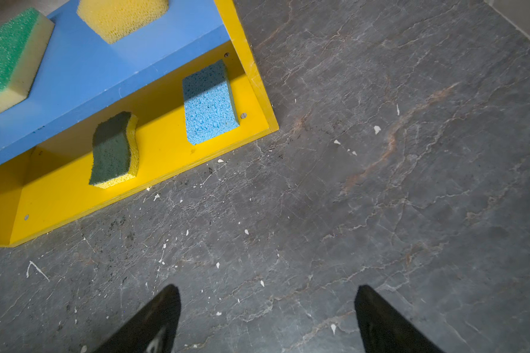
Measured from the fingertips, the wavy sponge @ column 116, row 154 is 32.5 cm away.
The axial distance from the jaws to the light blue sponge @ column 209, row 106 is 24.7 cm.
In the photo, the light blue sponge @ column 209, row 106 is found to the left of the gripper.
